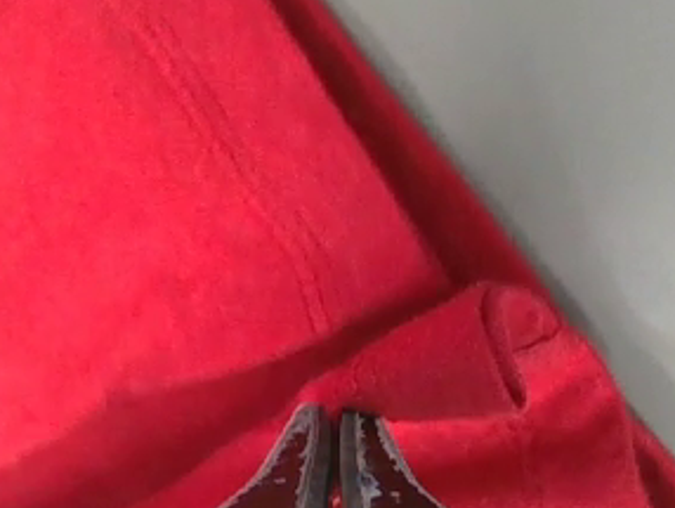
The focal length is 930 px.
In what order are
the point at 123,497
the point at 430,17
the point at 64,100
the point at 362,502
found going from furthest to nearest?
1. the point at 123,497
2. the point at 64,100
3. the point at 430,17
4. the point at 362,502

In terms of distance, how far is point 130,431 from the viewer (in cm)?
19.5

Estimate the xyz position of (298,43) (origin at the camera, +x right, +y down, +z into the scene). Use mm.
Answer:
(-6, -33, 147)

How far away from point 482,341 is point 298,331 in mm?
37

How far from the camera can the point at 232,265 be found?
165 mm

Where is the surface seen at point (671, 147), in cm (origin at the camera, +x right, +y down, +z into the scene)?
(4.9, -1.6, 13.6)

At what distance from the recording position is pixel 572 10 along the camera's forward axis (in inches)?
5.18

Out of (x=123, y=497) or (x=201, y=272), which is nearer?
(x=201, y=272)

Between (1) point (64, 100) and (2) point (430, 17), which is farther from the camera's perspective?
(1) point (64, 100)

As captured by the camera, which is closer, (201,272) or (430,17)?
(430,17)

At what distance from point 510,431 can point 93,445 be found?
9.4cm

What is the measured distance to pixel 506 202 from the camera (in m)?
0.15

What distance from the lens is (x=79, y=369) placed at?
0.19 meters

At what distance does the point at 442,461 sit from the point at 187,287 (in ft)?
0.18

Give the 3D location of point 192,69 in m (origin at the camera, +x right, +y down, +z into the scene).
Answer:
(-0.023, -0.030, 0.152)

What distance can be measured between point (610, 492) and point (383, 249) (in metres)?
0.06

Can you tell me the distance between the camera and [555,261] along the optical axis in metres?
0.15

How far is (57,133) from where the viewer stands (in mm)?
168

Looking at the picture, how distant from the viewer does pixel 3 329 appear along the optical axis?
0.640 ft

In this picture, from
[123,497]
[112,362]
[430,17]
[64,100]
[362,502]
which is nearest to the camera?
[362,502]

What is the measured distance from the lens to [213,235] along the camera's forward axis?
0.538ft

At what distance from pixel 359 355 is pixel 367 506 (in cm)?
6.2

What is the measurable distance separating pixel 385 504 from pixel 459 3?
0.07m
